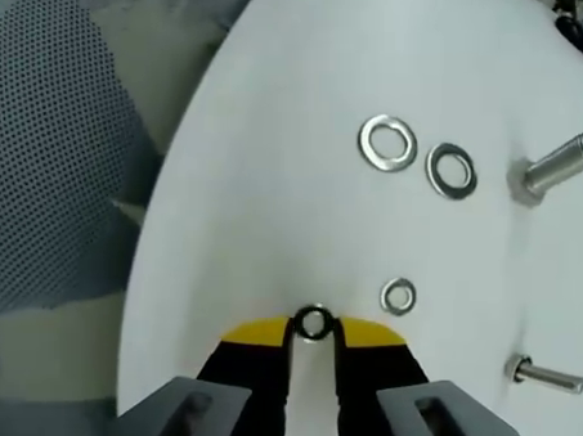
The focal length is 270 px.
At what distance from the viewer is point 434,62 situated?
0.502 feet

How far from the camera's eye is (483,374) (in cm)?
10.7

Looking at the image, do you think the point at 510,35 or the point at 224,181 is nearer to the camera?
the point at 224,181

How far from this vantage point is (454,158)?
0.14 m

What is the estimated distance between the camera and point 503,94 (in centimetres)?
14.6

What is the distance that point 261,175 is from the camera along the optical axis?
139 millimetres

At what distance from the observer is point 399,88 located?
0.486 ft

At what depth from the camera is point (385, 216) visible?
13.1 cm

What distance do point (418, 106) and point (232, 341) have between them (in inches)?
6.29

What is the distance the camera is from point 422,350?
4.52 inches

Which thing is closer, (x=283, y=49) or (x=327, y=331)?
(x=327, y=331)

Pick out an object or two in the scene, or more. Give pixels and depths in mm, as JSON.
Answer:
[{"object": "small washer", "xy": [313, 322], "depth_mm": 121}]

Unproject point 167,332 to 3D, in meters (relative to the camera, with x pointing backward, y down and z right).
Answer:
(-0.123, 0.060, -0.064)

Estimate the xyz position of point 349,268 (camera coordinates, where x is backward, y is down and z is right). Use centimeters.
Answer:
(-12.7, 2.4, 2.7)

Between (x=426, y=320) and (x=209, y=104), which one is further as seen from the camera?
(x=209, y=104)

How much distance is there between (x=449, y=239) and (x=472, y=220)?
0.02 meters

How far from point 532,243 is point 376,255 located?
0.360ft

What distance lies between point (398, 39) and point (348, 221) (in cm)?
14.6
